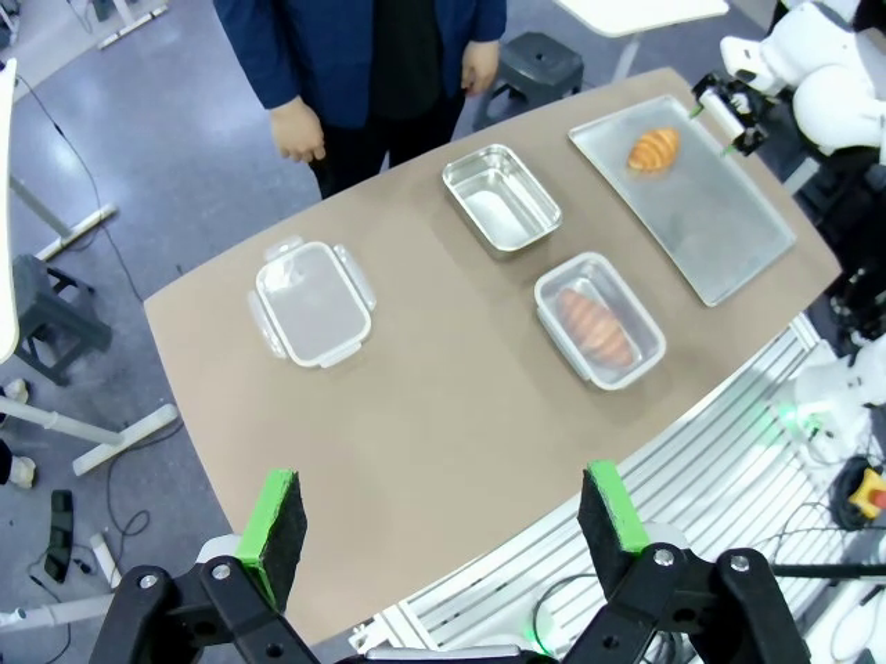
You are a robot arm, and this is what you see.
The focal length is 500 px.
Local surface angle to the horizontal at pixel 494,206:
1°
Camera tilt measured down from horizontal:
70°
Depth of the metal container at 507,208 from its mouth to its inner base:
5.2 centimetres
